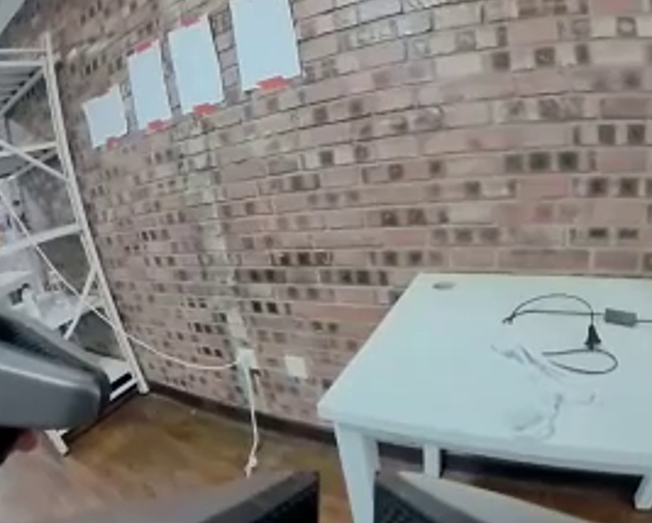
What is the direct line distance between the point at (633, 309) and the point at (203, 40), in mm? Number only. 1411
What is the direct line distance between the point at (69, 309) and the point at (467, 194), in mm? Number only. 1931
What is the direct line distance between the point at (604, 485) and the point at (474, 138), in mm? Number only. 1197
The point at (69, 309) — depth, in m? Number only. 1.715
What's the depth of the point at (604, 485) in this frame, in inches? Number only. 35.8
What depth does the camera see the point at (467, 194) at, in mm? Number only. 891
